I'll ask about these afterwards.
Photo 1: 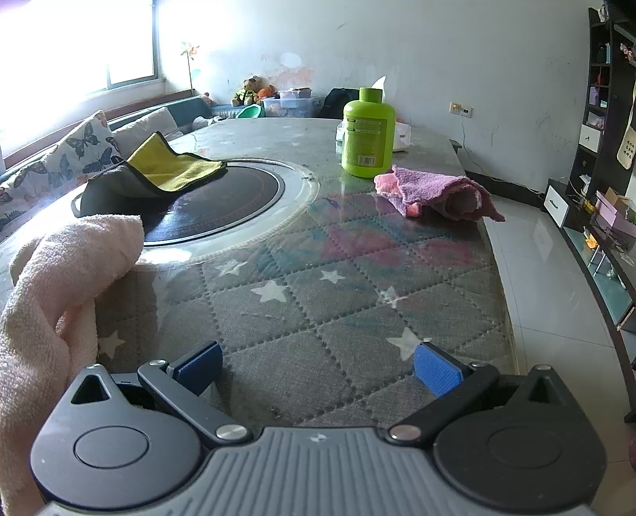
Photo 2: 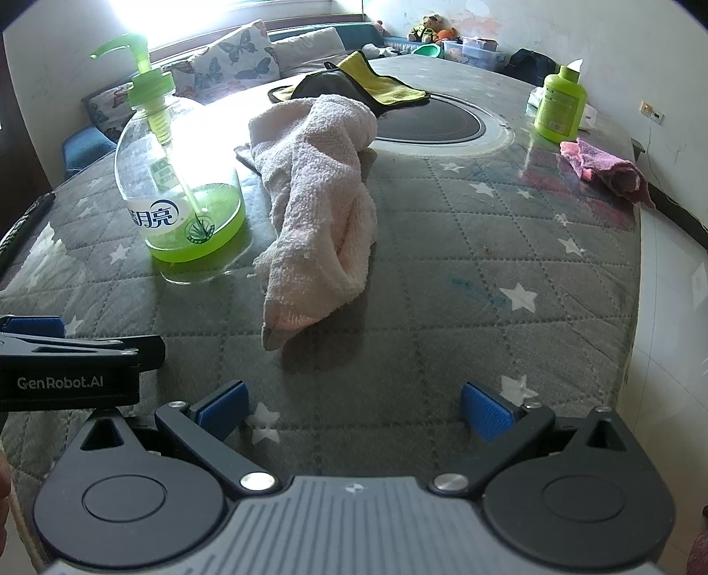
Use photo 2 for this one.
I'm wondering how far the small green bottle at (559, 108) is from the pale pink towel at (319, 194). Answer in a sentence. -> They're about 41.8 cm apart.
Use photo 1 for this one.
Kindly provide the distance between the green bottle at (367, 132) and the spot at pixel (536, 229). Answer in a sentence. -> That's roughly 215.4 cm.
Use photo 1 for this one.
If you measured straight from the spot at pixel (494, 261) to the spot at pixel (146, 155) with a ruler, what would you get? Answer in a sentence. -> It comes to 54.0 cm.
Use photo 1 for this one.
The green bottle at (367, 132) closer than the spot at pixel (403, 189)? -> No.
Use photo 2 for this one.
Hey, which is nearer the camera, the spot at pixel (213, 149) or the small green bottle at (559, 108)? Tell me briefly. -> The spot at pixel (213, 149), I think.
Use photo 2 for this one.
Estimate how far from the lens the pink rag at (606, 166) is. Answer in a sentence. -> I'd estimate 27.5 cm.
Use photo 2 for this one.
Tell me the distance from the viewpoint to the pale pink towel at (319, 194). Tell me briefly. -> Roughly 15.9 cm from the viewpoint.
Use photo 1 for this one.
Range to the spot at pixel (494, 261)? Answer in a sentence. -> That's 23.4 cm.
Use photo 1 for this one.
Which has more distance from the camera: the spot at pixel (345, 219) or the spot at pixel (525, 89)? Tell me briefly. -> the spot at pixel (525, 89)
